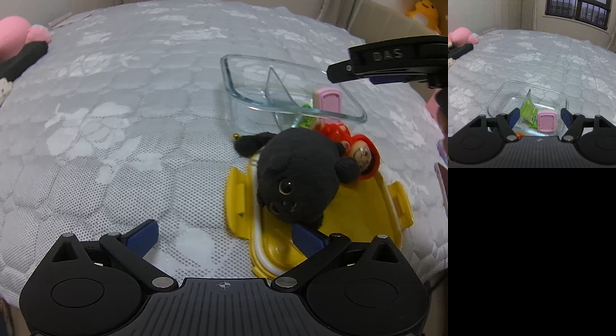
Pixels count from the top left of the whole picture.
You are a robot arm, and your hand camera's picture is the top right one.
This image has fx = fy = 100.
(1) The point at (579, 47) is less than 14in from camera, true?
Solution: no
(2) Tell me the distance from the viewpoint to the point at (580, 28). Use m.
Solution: about 1.563m
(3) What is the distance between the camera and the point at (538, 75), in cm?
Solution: about 40.9cm
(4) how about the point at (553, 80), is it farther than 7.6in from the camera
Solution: yes
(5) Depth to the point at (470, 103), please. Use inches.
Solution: about 11.2in
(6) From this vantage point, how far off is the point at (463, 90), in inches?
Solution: about 12.9in
